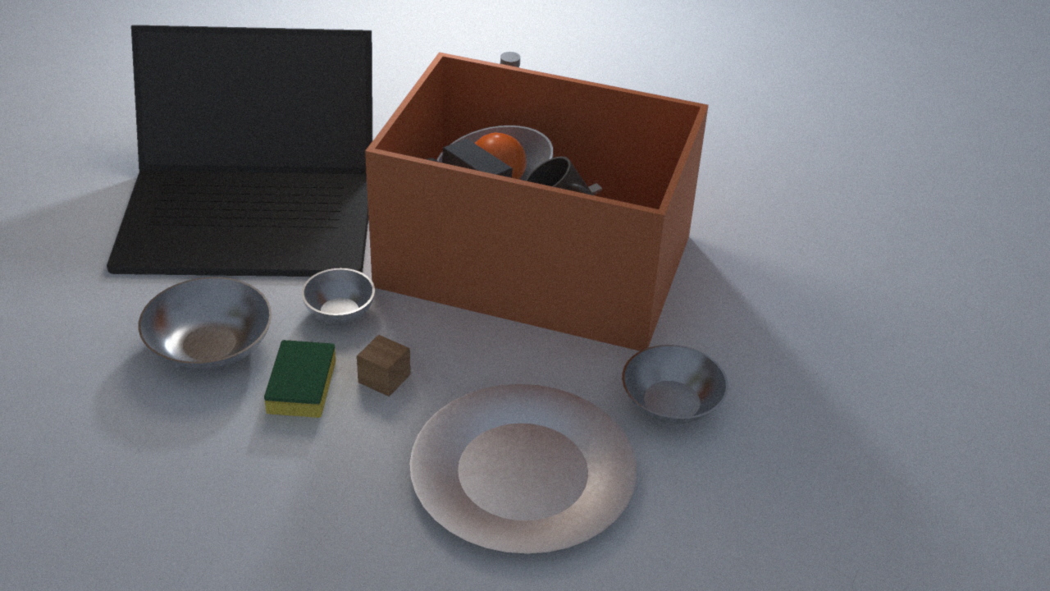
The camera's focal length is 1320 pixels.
Query: what depth is the plate at (523, 469) at
Answer in cm. Just the number.
Result: 153
Query: Where along the depth axis is the laptop at (248, 152), counting from the camera in cm? Just the number.
Result: 193
Query: which one closer to camera, the spot at pixel (376, 116) or the spot at pixel (447, 263)?
Result: spot at pixel (447, 263)
Query: Which object has the greater depth, the spot at pixel (709, 584) or the bowl at (338, 295)?
Result: bowl at (338, 295)
Query: Tell me how far into the scene the spot at pixel (255, 134) sits, measured from the camera. Answer in cm. Just the number.
Result: 193
Query: Which would the camera see as farther away: the spot at pixel (393, 134) or the spot at pixel (251, 16)?
Result: spot at pixel (251, 16)
